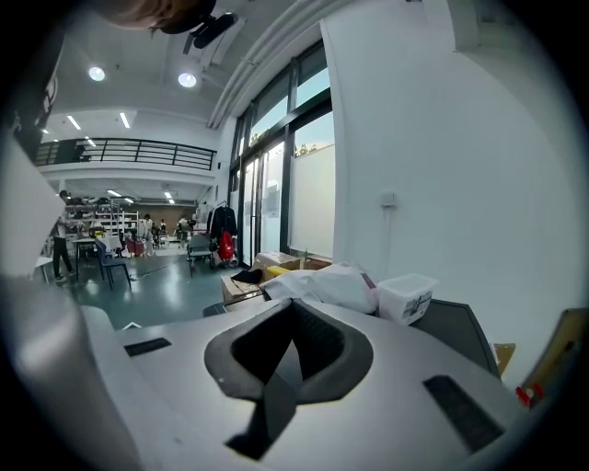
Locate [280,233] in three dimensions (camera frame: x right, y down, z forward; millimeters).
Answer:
(-181, 21, 1998)

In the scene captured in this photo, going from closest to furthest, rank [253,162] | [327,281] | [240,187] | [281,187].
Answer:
1. [327,281]
2. [281,187]
3. [253,162]
4. [240,187]

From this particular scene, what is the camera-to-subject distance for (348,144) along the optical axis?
0.93 meters

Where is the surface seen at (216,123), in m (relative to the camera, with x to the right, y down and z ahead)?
(-2.886, -4.108, 4.120)

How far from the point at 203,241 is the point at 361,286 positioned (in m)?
3.30

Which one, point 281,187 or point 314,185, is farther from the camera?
point 281,187

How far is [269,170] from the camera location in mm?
2302

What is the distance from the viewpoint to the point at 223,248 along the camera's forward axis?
2.74 m

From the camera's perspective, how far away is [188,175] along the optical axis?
3.86 metres

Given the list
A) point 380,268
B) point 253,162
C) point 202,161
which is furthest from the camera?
point 202,161

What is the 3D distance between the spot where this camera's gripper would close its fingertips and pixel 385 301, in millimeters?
253

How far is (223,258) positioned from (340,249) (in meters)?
2.58

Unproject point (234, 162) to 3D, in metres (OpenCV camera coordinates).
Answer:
(-1.641, -1.948, 3.513)

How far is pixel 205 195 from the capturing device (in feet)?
17.43

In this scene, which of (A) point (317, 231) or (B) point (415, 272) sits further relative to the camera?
(A) point (317, 231)

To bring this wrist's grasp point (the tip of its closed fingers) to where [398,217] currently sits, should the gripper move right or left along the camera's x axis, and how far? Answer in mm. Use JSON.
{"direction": "right", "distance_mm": 651}

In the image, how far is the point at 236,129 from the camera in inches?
151.35

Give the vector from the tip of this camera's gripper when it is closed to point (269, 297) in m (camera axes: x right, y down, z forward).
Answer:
(-0.063, 0.142, 0.281)

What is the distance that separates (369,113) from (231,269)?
3.39 m

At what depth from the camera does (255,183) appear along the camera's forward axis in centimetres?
259.6

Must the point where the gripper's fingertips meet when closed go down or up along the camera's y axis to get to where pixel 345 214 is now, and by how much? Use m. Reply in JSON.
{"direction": "up", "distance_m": 0.176}

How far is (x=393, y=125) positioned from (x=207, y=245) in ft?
11.59

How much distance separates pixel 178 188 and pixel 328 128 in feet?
19.50

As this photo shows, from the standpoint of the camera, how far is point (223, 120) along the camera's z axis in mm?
3989

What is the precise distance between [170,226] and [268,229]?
6.02m

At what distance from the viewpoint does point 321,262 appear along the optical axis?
1534mm

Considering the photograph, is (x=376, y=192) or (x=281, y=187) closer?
(x=376, y=192)
